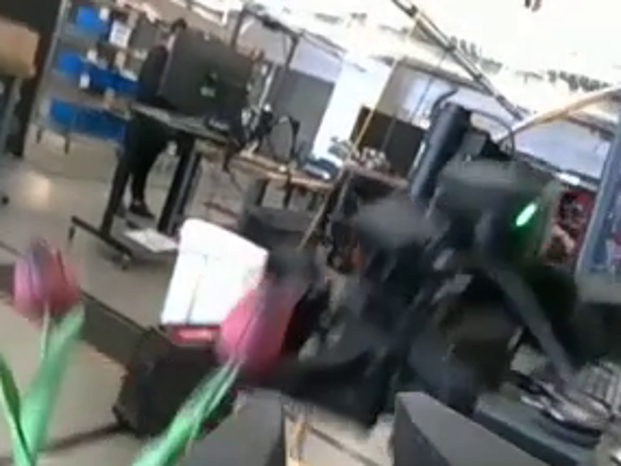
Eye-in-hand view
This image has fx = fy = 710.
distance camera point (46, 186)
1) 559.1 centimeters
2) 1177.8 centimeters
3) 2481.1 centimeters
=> 1) 559.1 centimeters
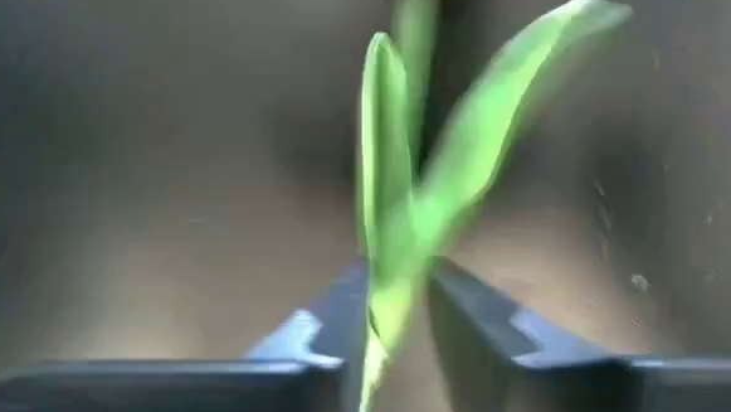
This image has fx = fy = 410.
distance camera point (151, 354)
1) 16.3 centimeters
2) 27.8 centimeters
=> 1) 16.3 centimeters
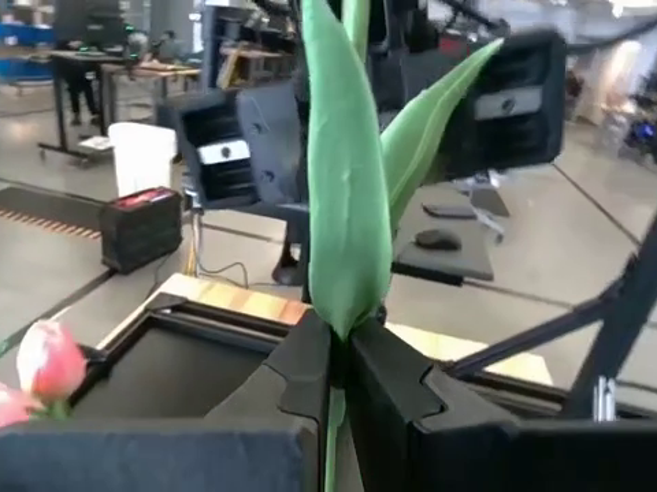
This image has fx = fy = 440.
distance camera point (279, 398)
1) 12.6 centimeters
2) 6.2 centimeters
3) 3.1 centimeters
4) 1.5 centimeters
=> 2) 6.2 centimeters
